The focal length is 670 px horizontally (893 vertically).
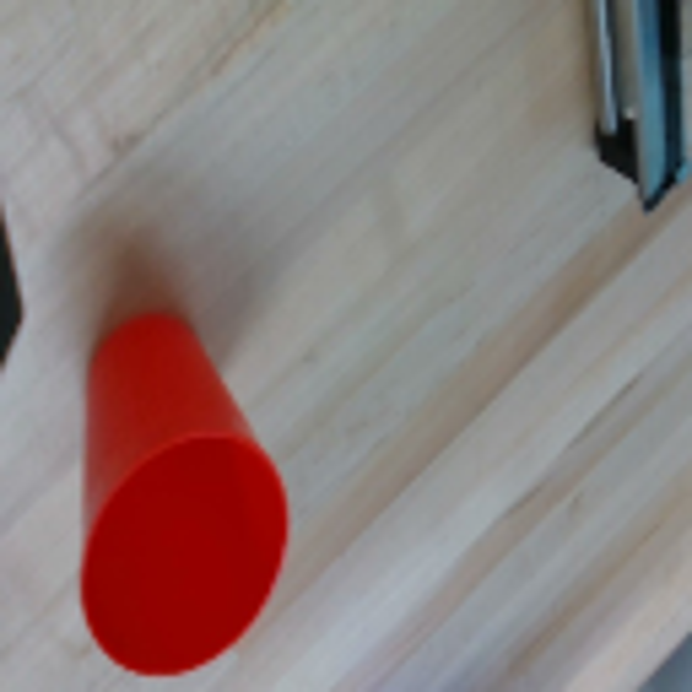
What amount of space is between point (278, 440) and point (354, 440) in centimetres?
4.6

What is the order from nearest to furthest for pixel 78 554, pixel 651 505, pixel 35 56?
pixel 35 56 < pixel 78 554 < pixel 651 505

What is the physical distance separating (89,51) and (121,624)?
6.12 inches

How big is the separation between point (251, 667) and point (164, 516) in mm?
145

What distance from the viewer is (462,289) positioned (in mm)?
363

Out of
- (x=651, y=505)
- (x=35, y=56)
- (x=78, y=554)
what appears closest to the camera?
(x=35, y=56)

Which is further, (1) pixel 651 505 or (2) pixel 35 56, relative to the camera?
(1) pixel 651 505

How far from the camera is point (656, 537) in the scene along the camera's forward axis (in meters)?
0.562

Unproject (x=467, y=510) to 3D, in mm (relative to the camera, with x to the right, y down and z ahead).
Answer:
(79, 81, 435)

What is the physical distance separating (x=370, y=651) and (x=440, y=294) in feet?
0.630

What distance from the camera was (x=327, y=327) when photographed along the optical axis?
1.087ft

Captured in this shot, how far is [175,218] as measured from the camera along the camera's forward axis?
277 mm

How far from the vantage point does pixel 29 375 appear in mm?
274

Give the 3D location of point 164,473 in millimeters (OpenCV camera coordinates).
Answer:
(-78, 42, 289)

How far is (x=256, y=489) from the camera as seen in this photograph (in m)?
0.265

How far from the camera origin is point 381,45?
290 mm

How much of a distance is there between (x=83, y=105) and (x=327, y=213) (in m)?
0.108

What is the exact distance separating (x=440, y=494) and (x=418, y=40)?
211mm

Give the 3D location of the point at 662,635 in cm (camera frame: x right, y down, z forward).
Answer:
(29.4, 20.4, 62.9)

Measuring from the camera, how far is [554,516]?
1.583 ft

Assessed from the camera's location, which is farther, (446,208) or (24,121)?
(446,208)

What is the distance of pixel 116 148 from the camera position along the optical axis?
0.257 m
